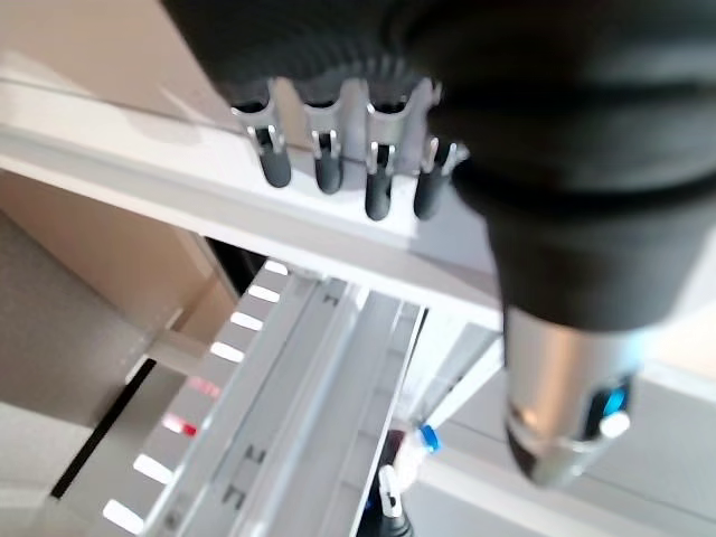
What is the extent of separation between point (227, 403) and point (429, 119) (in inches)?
9.40

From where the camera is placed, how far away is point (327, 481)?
218mm

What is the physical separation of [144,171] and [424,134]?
19.9 centimetres

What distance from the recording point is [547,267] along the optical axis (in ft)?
0.19

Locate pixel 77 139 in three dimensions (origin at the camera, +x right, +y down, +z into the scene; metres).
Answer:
(-0.201, -0.105, 0.244)

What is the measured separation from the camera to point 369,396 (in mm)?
246

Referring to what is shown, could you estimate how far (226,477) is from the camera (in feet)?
0.74

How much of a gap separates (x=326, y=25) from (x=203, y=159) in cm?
17.9

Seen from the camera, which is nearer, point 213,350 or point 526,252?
point 526,252

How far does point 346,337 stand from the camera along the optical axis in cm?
27.7

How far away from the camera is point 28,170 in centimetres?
26.1

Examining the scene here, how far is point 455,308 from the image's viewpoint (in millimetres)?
186

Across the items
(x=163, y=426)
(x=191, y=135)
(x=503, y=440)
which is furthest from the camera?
(x=503, y=440)

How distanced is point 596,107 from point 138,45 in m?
0.22

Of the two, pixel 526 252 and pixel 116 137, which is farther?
pixel 116 137

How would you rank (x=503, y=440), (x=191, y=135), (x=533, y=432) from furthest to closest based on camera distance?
(x=503, y=440)
(x=191, y=135)
(x=533, y=432)

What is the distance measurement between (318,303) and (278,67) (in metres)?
0.23

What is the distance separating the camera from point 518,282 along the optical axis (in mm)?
66

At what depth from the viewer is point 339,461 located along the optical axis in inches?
8.82

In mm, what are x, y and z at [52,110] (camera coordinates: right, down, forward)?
(-212, -120, 234)

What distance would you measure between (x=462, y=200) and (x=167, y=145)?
0.22 meters

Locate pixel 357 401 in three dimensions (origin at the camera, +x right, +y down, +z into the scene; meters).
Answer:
(-0.006, 0.079, 0.246)
